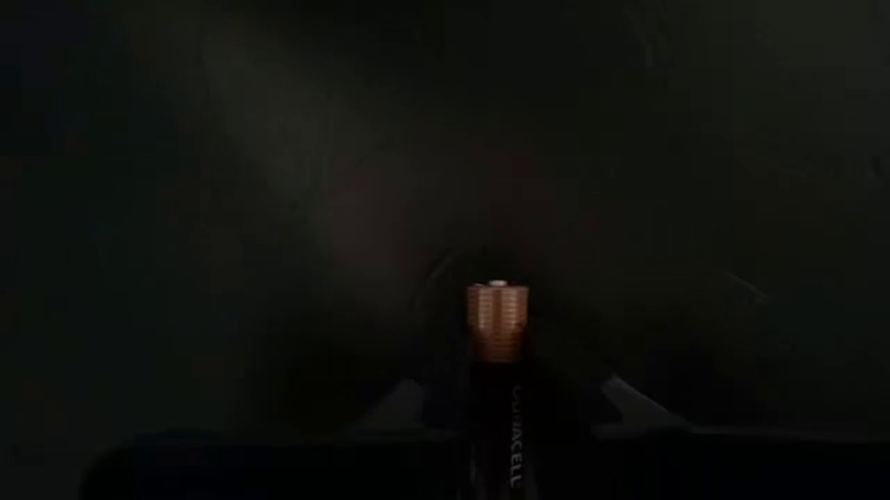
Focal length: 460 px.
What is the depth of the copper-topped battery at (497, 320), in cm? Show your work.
True span ~ 1.6 cm
Edges: (497, 281), (497, 363)
Span in pixels = 363 - 281 = 82 px
Depth = focal length * true span / span in pixels = 460 * 1.6 / 82 = 9.0 cm
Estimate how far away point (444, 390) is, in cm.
6.7
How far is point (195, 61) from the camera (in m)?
0.10
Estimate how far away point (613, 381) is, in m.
0.07
